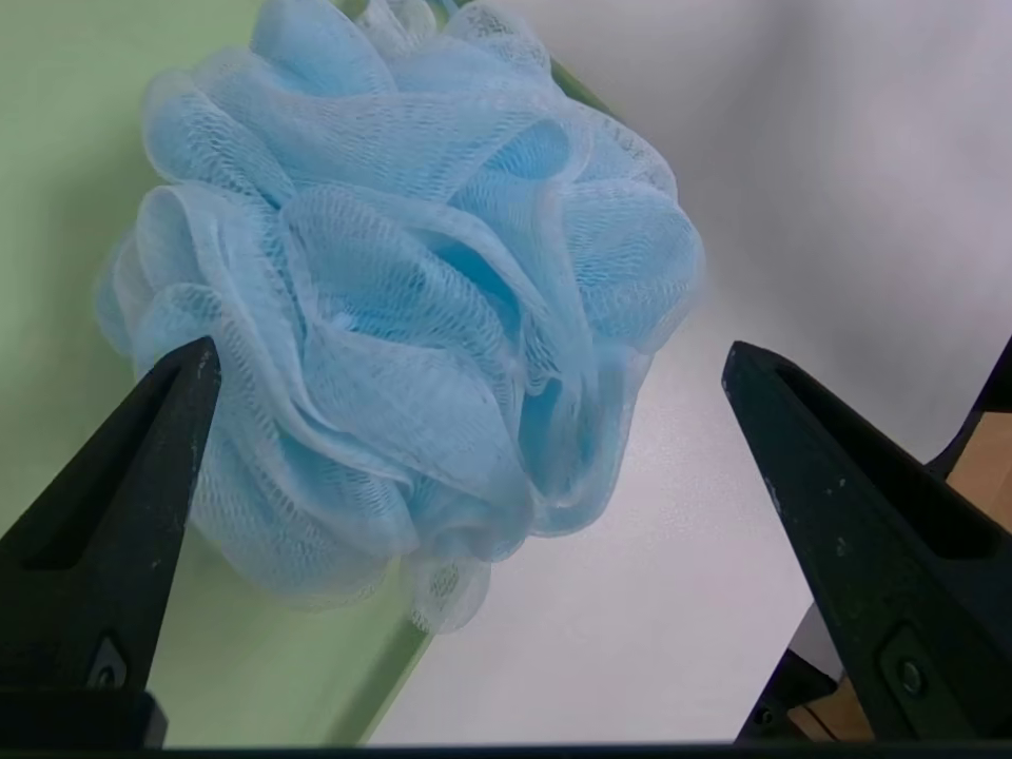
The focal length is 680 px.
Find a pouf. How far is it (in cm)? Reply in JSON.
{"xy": [404, 316], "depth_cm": 12.2}
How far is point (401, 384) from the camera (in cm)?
11.9
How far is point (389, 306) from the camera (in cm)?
12.2
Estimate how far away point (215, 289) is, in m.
0.121
